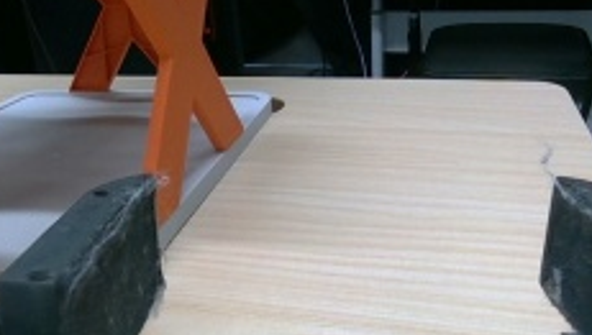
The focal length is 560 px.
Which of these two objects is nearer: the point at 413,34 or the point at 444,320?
the point at 444,320

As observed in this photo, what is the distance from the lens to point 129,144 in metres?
0.382

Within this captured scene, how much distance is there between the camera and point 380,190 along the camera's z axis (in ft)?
1.046

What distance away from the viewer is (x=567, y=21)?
181.7 cm

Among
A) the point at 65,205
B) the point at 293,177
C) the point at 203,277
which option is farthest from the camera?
the point at 293,177

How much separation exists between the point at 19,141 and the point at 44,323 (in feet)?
1.247

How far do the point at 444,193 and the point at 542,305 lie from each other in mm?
99

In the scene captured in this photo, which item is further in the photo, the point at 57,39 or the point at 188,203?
the point at 57,39

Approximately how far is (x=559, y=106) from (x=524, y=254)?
0.211 metres

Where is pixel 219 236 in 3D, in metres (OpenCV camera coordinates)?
(-0.039, 0.036, 0.287)

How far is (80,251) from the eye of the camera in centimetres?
7.0

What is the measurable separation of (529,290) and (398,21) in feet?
6.198

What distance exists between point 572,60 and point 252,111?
3.492 ft

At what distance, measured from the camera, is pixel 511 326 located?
213mm

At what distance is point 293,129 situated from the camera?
41.5 centimetres

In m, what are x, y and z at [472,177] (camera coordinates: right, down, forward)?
(0.104, 0.006, 0.326)

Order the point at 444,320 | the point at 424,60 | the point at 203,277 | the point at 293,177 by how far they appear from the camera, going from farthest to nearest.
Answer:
the point at 424,60, the point at 293,177, the point at 203,277, the point at 444,320

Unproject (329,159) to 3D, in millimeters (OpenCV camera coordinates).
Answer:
(22, -5, 361)

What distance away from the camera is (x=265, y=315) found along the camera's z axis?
229 millimetres

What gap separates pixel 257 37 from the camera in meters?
2.282

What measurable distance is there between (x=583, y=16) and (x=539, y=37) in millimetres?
535

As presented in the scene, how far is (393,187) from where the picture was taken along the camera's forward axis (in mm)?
322

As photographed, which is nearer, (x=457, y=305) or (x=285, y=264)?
(x=457, y=305)
